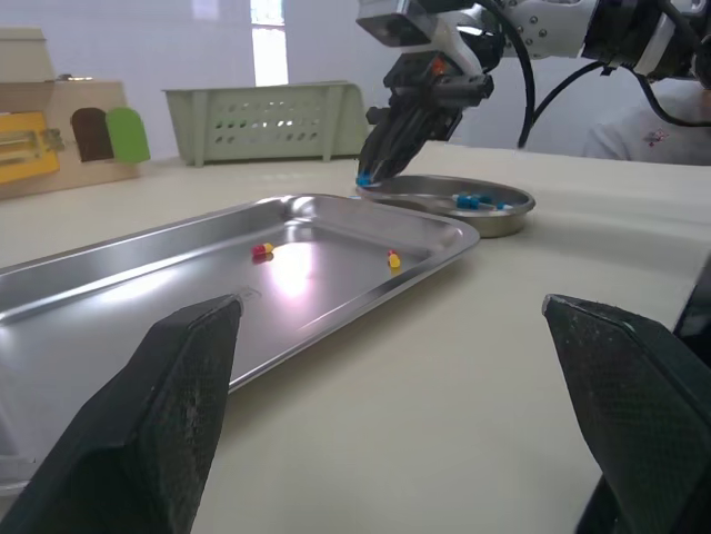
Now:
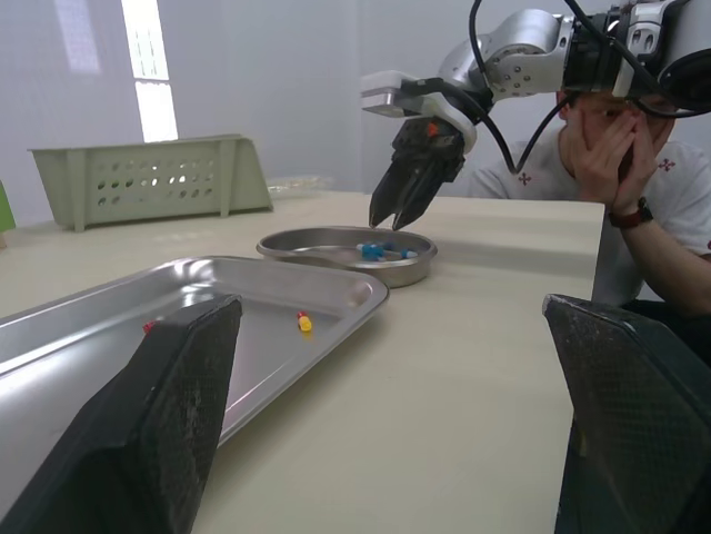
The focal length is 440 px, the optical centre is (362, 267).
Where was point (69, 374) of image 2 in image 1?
[190, 281]
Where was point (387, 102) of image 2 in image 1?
moved
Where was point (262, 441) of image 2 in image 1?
[346, 353]
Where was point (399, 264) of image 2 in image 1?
[493, 214]
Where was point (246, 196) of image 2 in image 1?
[348, 141]
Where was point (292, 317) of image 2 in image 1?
[383, 254]
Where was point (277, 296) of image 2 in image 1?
[370, 235]
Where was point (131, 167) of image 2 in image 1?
[245, 109]
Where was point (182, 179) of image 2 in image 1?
[290, 123]
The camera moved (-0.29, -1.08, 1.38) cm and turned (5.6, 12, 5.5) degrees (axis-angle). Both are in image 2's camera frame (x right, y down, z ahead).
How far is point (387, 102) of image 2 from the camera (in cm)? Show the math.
Match in image 1: it moved, so can't triangulate
Depth by eye ≈ 35.7 cm
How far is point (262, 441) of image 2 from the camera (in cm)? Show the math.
Match in image 1: (346, 353)
Lens distortion: small
With the camera's turn undone = (346, 353) rotated by (-5.6, -12, -5.5) degrees = (261, 408)
Disparity in y = 408 - 441 = -33 px
Pixels from centre = 408 - 267 = 141 px
Depth = (focal length * move down - pixels from centre * move ahead) / disparity = (440 * (-1.08) - 141 * 1.38) / (-33) = (-475.2 - 194.58) / (-33) = -669.78 / (-33) = 20.3 cm
